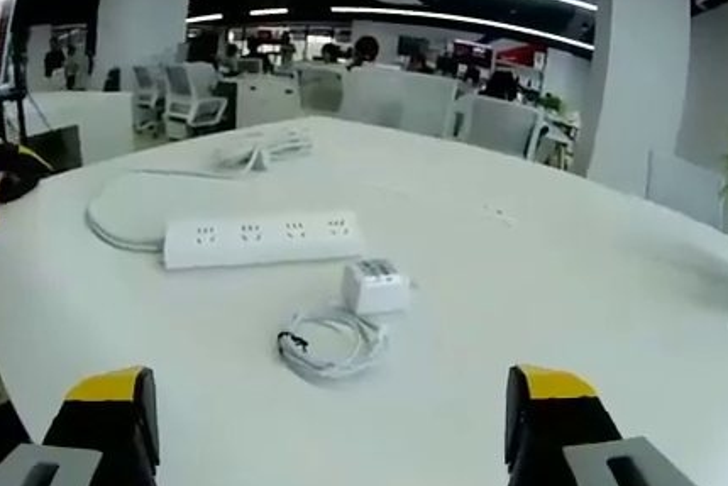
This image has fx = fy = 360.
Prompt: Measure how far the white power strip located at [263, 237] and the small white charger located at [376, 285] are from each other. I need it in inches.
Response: They're about 5.0 inches apart.

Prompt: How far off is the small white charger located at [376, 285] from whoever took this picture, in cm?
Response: The small white charger located at [376, 285] sits about 27.7 centimetres away.

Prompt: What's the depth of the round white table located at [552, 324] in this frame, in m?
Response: Roughly 0.283 metres from the viewpoint.

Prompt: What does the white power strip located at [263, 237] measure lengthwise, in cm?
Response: My estimate is 19.9 centimetres.

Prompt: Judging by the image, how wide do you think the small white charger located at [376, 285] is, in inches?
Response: It measures about 2.2 inches.

